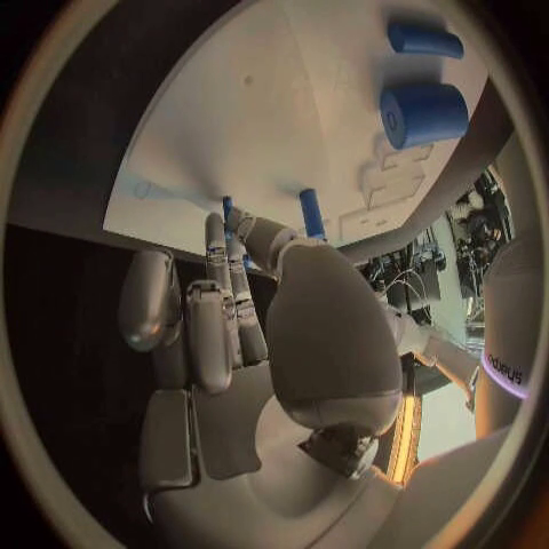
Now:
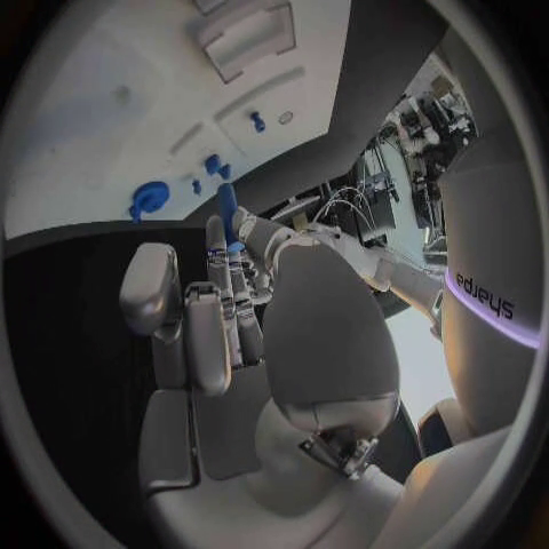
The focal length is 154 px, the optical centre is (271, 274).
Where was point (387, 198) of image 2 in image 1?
[433, 267]
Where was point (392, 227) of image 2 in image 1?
[438, 298]
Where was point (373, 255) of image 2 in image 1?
[424, 332]
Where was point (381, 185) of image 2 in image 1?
[428, 254]
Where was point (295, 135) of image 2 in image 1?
[380, 230]
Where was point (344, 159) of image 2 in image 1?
[405, 240]
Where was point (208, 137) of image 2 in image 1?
[328, 227]
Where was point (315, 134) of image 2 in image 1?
[392, 228]
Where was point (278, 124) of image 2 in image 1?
[374, 224]
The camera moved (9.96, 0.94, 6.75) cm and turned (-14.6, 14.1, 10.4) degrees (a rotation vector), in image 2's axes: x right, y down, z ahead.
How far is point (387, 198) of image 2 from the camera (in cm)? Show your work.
Same point in image 1: (433, 267)
Lens distortion: too large to triangulate
Depth ≈ 125.2 cm
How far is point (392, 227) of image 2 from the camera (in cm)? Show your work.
Same point in image 1: (438, 298)
Lens distortion: too large to triangulate
Depth ≈ 125.7 cm
